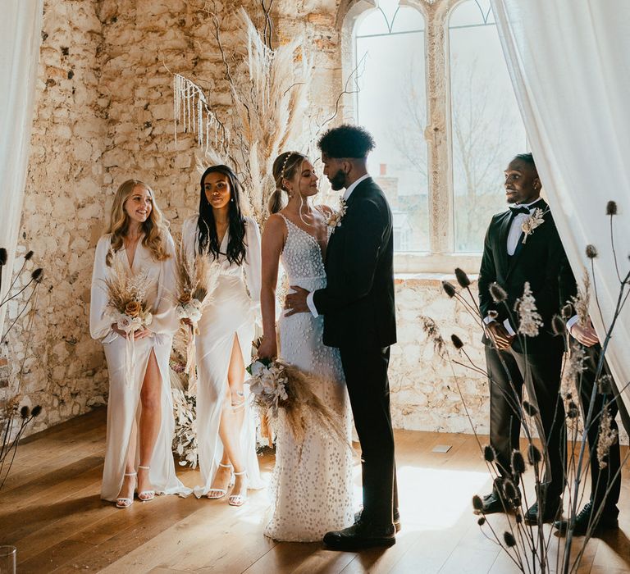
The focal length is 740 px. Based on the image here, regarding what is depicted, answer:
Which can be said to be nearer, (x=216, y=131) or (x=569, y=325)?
(x=569, y=325)

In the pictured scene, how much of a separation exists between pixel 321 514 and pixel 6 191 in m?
1.98

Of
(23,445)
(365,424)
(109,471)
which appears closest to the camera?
(365,424)

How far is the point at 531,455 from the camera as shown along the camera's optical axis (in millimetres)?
1710

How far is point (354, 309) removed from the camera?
10.5 ft

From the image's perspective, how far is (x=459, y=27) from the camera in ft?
18.0

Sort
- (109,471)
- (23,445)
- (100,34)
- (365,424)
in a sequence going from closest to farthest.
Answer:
(365,424) → (109,471) → (23,445) → (100,34)

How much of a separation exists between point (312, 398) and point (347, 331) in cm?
34

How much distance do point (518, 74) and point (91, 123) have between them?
15.9ft

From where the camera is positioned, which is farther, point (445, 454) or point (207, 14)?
point (207, 14)

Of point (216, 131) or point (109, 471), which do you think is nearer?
point (109, 471)

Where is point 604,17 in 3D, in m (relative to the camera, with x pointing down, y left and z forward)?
(-0.67, -0.72, 1.83)

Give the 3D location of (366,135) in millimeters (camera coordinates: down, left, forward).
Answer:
(-655, -222, 3182)

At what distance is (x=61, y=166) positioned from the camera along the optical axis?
5754 mm

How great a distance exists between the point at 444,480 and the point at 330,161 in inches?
82.2

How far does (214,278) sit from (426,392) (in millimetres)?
2072

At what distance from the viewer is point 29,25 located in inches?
92.6

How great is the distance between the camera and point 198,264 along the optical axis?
4000 millimetres

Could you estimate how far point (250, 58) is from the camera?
4926mm

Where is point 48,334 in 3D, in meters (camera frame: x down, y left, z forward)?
(0.36, 2.04, 5.64)

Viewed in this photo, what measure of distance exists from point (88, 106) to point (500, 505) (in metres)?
4.51

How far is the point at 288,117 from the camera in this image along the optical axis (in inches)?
195

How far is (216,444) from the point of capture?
4.14 m
